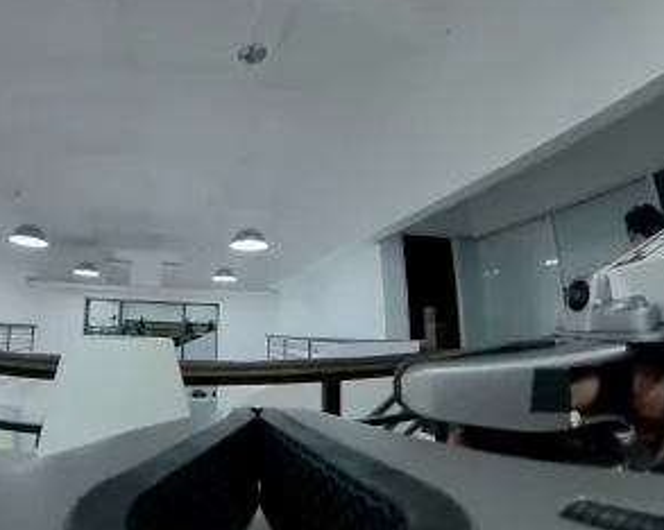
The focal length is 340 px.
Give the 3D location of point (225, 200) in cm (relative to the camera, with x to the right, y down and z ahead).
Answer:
(-170.9, -105.3, 527.0)

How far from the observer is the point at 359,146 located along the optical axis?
4179 mm

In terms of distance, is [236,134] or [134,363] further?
[236,134]

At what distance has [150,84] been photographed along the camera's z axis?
2.87 metres

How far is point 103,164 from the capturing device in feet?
12.68

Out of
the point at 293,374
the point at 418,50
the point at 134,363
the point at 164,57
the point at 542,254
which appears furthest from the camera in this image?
the point at 542,254

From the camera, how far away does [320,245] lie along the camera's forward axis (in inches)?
208.04

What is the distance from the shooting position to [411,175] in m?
3.32

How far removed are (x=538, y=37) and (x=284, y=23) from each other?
1983 millimetres

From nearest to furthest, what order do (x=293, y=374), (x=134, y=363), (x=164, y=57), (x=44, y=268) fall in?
(x=134, y=363)
(x=293, y=374)
(x=164, y=57)
(x=44, y=268)

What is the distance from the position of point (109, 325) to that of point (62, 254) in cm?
180.1

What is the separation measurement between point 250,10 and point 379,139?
1.97 metres

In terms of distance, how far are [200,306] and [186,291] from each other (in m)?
0.44

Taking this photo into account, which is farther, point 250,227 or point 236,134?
point 250,227

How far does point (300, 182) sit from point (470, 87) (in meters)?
3.05

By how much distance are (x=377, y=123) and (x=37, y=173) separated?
4752mm

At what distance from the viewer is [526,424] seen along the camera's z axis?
0.14 meters

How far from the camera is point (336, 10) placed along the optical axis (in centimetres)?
246.3

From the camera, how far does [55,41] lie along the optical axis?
204.7 centimetres

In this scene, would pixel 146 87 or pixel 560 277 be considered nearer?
pixel 146 87

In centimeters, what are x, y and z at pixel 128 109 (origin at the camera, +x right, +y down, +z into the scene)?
(-220.8, -174.0, 311.0)

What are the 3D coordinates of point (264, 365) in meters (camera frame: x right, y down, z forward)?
(-0.219, 0.341, 1.107)

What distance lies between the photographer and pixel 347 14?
8.283 ft
